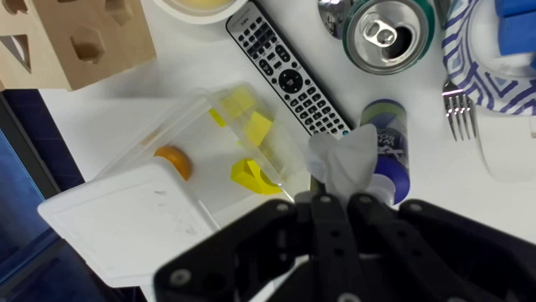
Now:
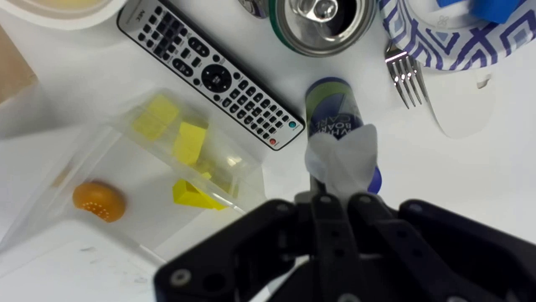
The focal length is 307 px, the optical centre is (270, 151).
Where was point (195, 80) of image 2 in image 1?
[273, 79]
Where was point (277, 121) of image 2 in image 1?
[333, 127]
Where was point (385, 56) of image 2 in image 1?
[443, 90]
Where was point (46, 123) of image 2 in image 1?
[152, 92]
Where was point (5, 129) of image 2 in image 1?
[122, 91]
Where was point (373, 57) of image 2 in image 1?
[432, 89]
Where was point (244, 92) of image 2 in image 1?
[311, 97]
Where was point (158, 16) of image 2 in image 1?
[257, 24]
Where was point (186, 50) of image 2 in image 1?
[272, 54]
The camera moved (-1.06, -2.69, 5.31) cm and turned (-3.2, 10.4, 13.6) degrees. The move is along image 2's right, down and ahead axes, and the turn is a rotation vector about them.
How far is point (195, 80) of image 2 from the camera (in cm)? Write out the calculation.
In image 1: (273, 79)
Lens distortion: small
Without the rotation = (273, 79) rotated by (3.2, -10.4, -13.6) degrees = (197, 67)
Parallax in y = 67 - 80 = -13 px
Pixels from centre = 67 - 151 = -84 px
Depth = (focal length · move down - pixels from centre · move ahead) / parallax = (307 · (-2.69) - (-84) · 5.31) / (-13) = (-825.83 - (-446.04)) / (-13) = -379.79 / (-13) = 29.2 cm
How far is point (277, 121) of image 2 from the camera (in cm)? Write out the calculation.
In image 1: (333, 127)
Lens distortion: small
Without the rotation = (333, 127) rotated by (3.2, -10.4, -13.6) degrees = (268, 103)
Parallax in y = 103 - 121 = -18 px
Pixels from centre = 103 - 151 = -48 px
Depth = (focal length · move down - pixels from centre · move ahead) / parallax = (307 · (-2.69) - (-48) · 5.31) / (-18) = (-825.83 - (-254.88)) / (-18) = -570.95 / (-18) = 31.7 cm
